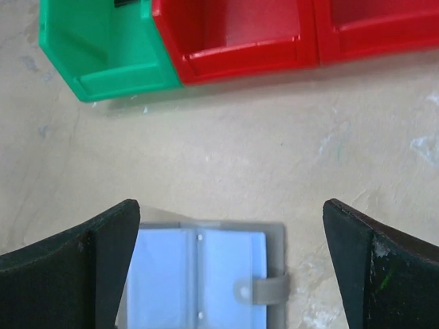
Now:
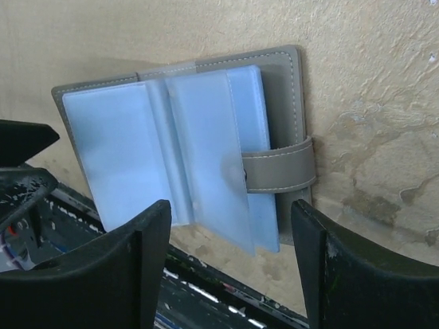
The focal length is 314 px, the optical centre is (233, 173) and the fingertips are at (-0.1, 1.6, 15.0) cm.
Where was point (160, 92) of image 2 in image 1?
[193, 237]
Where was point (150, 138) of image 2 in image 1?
[181, 264]
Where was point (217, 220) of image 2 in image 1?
[221, 324]
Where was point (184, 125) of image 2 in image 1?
[207, 258]
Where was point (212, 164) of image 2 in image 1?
[226, 286]
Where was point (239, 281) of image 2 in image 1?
out of view
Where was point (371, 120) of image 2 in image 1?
[318, 267]
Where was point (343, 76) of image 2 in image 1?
[304, 242]
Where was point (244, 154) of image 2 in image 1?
[253, 279]
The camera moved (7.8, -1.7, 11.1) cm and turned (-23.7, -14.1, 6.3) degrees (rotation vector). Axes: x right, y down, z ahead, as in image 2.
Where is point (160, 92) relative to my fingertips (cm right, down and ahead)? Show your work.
In image 1: (193, 237)
Lens distortion: small
With the camera's turn undone = (193, 237) rotated by (23.7, 14.1, -6.3) degrees = (272, 104)
Shift in x = 272 - 160 = 112 px
Pixels from centre = 272 - 233 = 39 px
Depth = (focal length * move right - pixels from centre * move ahead) / shift = (314 * 7.8 - 39 * 11.1) / 112 = (2449.2 - 432.9) / 112 = 2016.3 / 112 = 18.0 cm
Right of the camera = (x - centre x) * depth / focal length = (160 - 233) * 18.0 / 314 = -4.2 cm
Down from the camera = (y - centre y) * depth / focal length = (92 - 173) * 18.0 / 314 = -4.6 cm
Offset = (right, down, depth) - fingertips = (-4.2, -4.6, 18.0) - (-0.1, 1.6, 15.0) = (-4.1, -6.2, 3.0) cm
Between the fingers? no
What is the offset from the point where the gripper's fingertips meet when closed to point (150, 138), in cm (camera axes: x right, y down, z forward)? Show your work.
In image 1: (181, 264)
Lens distortion: small
With the camera's turn undone = (181, 264) rotated by (23.7, 14.1, -6.3) degrees = (263, 132)
Shift in x = 263 - 150 = 113 px
Pixels from centre = 263 - 233 = 30 px
Depth = (focal length * move right - pixels from centre * move ahead) / shift = (314 * 7.8 - 30 * 11.1) / 113 = (2449.2 - 333) / 113 = 2116.2 / 113 = 18.7 cm
Right of the camera = (x - centre x) * depth / focal length = (150 - 233) * 18.7 / 314 = -4.9 cm
Down from the camera = (y - centre y) * depth / focal length = (138 - 173) * 18.7 / 314 = -2.1 cm
Offset = (right, down, depth) - fingertips = (-4.9, -2.1, 18.7) - (-0.1, 1.6, 15.0) = (-4.8, -3.7, 3.7) cm
Between the fingers? no
